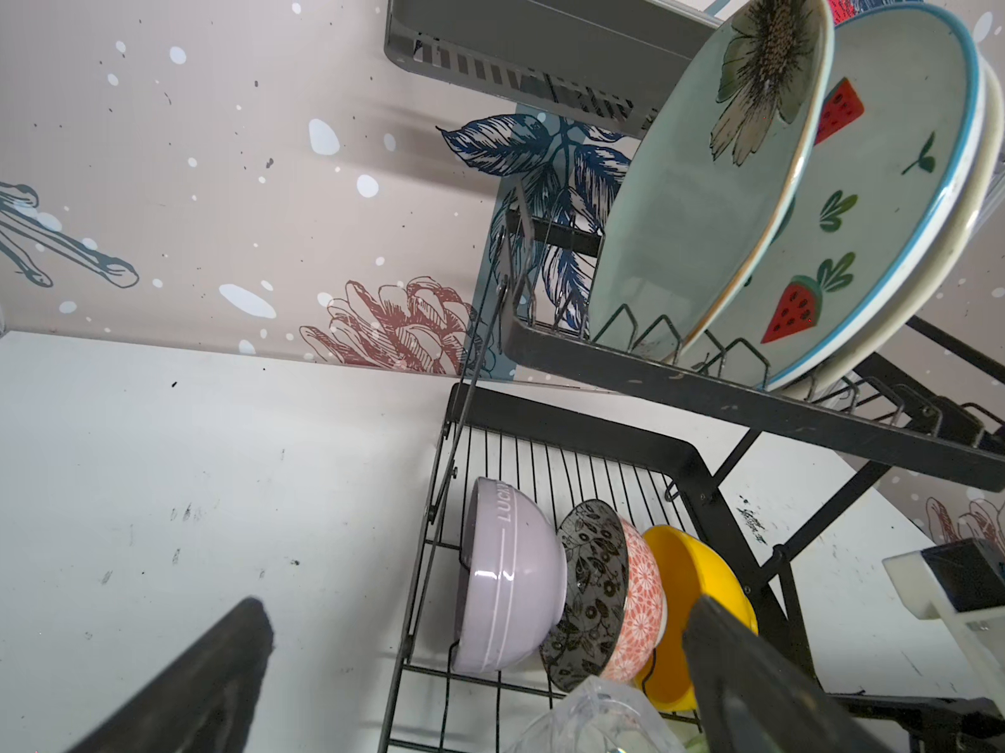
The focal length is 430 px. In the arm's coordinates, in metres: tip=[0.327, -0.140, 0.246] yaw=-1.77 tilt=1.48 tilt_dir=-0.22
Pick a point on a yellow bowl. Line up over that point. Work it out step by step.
Yellow bowl: pixel (694, 571)
Going straight down, the gripper lands: below the picture
Error right in the picture ≈ 0.186 m
Error up in the picture ≈ 0.123 m
Picture right, in the arm's axes = (cos(yaw), sin(yaw)) = (cos(-1.77), sin(-1.77)) = (-0.198, -0.980)
Picture up, in the arm's axes = (-sin(yaw), cos(yaw)) = (0.980, -0.198)
Move = error right · picture right + error up · picture up = 0.186 · (-0.198, -0.980) + 0.123 · (0.980, -0.198) = (0.084, -0.207) m
Goal = tip + move = (0.327, -0.140) + (0.084, -0.207) = (0.411, -0.347) m
Length of the move = √(0.084² + (-0.207)²) = 0.223 m
Lined up to begin with (within 0.02 m)? 0.223 ≥ 0.02, so no
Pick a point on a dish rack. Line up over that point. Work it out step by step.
Dish rack: pixel (567, 455)
Going straight down, the gripper lands: below the picture
Error right in the picture ≈ 0.176 m
Error up in the picture ≈ 0.333 m
Picture right, in the arm's axes = (cos(yaw), sin(yaw)) = (cos(-1.77), sin(-1.77)) = (-0.198, -0.980)
Picture up, in the arm's axes = (-sin(yaw), cos(yaw)) = (0.980, -0.198)
Move = error right · picture right + error up · picture up = 0.176 · (-0.198, -0.980) + 0.333 · (0.980, -0.198) = (0.291, -0.238) m
Goal = tip + move = (0.327, -0.140) + (0.291, -0.238) = (0.618, -0.378) m
Length of the move = √(0.291² + (-0.238)²) = 0.376 m
Lined up to begin with (within 0.02 m)? 0.376 ≥ 0.02, so no
